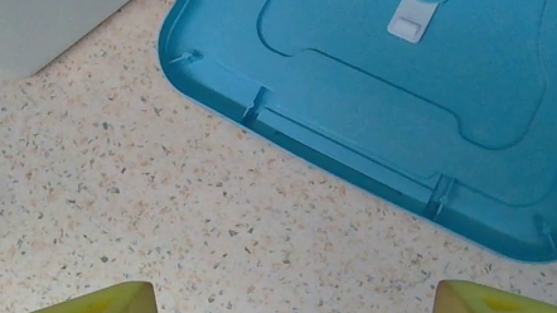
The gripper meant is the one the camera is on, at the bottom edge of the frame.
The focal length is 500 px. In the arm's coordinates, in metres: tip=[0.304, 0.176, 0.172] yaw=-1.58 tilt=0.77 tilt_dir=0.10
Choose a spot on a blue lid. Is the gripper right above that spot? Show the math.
Blue lid: pixel (434, 3)
Where the gripper would land: (327, 289)
Error right in the picture ≈ 0.064 m
Error up in the picture ≈ 0.150 m
Picture right, in the arm's axes = (cos(yaw), sin(yaw)) = (cos(-1.58), sin(-1.58)) = (-0.009, -1.000)
Picture up, in the arm's axes = (-sin(yaw), cos(yaw)) = (1.000, -0.009)
Move = error right × picture right + error up × picture up = 0.064 × (-0.009, -1.000) + 0.150 × (1.000, -0.009) = (0.149, -0.065) m
Target = tip + move = (0.304, 0.176) + (0.149, -0.065) = (0.453, 0.111) m
Distance to move = √(0.149² + (-0.065)²) = 0.163 m
Lined up (within 0.02 m)? 0.163 ≥ 0.02, so no
